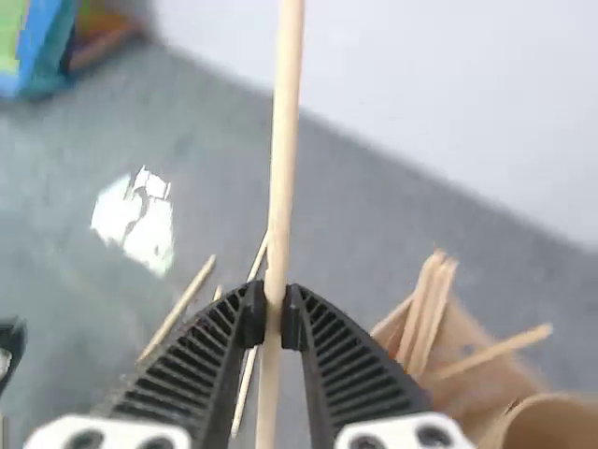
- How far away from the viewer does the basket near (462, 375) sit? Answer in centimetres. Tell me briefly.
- Measured from the camera, the basket near (462, 375) is 25.7 cm away.
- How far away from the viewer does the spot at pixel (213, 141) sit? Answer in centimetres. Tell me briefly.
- Measured from the camera, the spot at pixel (213, 141) is 53.3 cm away.
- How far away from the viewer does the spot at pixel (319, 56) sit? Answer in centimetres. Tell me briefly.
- Measured from the camera, the spot at pixel (319, 56) is 49.3 cm away.
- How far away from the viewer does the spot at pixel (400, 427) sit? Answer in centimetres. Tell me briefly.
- Measured from the camera, the spot at pixel (400, 427) is 7.4 cm away.
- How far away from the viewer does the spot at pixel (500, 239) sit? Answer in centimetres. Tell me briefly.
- Measured from the camera, the spot at pixel (500, 239) is 48.5 cm away.
